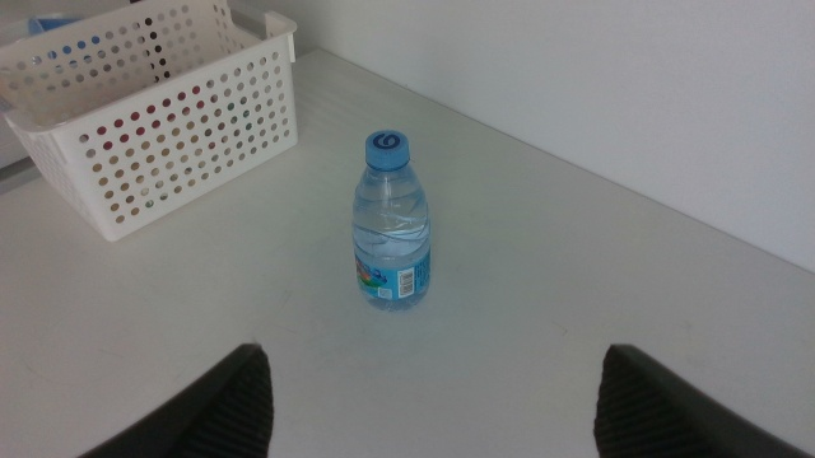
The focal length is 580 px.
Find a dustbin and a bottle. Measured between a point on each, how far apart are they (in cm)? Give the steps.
Dustbin: at (167, 127), depth ≈ 54.5 cm
Bottle: at (391, 223), depth ≈ 43.6 cm
Offset across the image ≈ 23.2 cm
Depth offset = 54.5 − 43.6 = 10.9 cm
Total distance = √(offset across the image² + depth offset²) = √(23.2² + 10.9²) = 25.6 cm
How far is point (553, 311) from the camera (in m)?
0.513
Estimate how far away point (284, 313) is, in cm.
51.3
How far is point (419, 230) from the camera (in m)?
0.451
